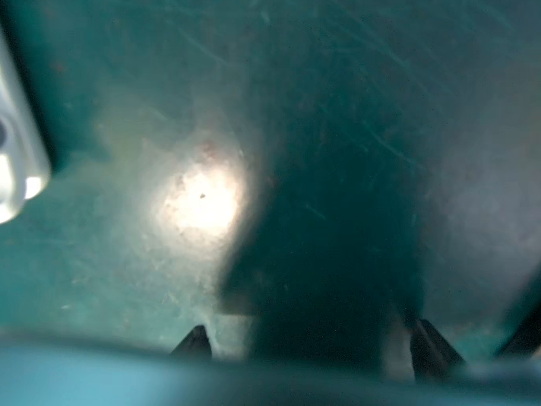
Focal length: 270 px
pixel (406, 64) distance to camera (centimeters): 5.8
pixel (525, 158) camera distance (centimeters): 6.0
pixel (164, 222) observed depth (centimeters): 9.2
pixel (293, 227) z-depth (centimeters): 8.3
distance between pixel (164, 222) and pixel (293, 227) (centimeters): 4.3
